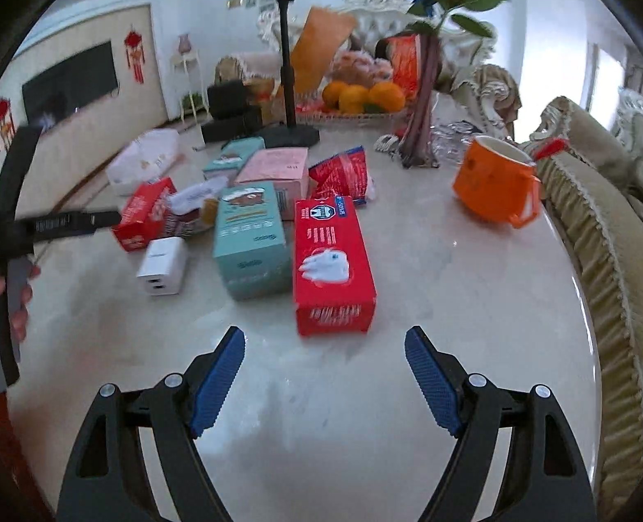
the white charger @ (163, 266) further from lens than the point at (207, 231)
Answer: No
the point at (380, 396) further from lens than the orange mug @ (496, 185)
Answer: No
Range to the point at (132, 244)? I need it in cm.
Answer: I'd say 21.8 centimeters.
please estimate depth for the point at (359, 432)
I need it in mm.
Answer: Roughly 116 millimeters from the viewpoint.
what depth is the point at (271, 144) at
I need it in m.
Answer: Looks like 0.347 meters.
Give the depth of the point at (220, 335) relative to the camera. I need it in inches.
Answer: The point at (220, 335) sits about 6.3 inches away.
